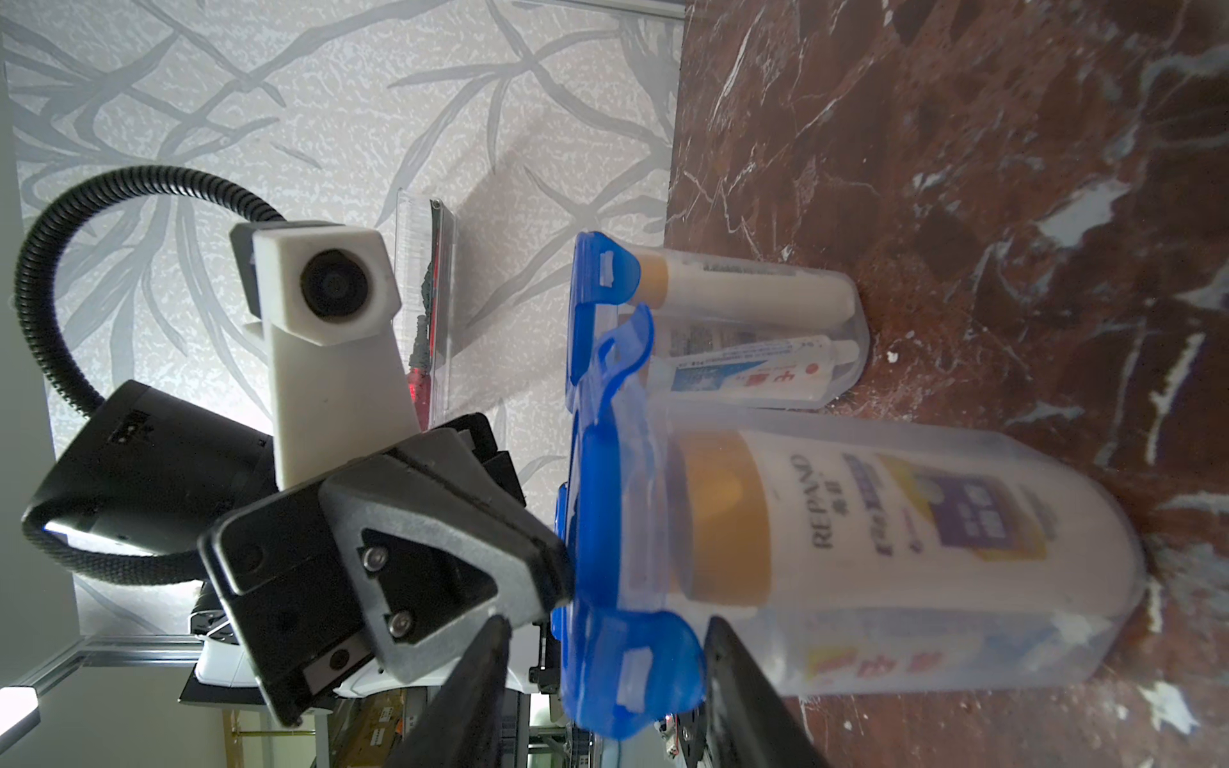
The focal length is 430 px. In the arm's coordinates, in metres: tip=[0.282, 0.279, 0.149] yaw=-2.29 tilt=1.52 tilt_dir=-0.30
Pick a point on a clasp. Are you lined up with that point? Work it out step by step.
Clasp: pixel (632, 671)
Going straight down, the gripper lands at: (799, 640)
Offset right in the picture: about -0.004 m
Offset up in the picture: about -0.006 m
Picture right, in the arm's axes = (cos(yaw), sin(yaw)) = (cos(-2.29), sin(-2.29)) = (-0.659, -0.752)
Picture up, in the arm's axes = (-sin(yaw), cos(yaw)) = (0.752, -0.659)
Move = offset right * picture right + offset up * picture up = -0.004 * (-0.659, -0.752) + (-0.006) * (0.752, -0.659) = (-0.002, 0.007) m
Target = tip + move = (0.282, 0.279) + (-0.002, 0.007) = (0.280, 0.286) m
Length of the move = sqrt((-0.002)^2 + 0.007^2) = 0.007 m
Lined up (within 0.02 m)? 0.007 < 0.02, so yes
